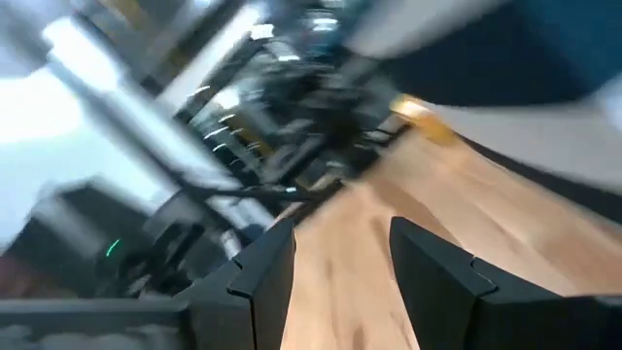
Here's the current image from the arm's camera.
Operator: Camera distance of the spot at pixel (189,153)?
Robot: Maybe 3.74 meters.
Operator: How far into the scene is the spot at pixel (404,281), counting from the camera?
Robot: Roughly 0.09 meters.
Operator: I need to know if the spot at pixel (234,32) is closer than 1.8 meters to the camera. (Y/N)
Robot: N
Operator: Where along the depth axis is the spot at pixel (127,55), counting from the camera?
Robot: Approximately 3.49 meters.
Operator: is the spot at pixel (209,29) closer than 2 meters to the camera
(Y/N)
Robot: N
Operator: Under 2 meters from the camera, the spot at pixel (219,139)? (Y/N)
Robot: N
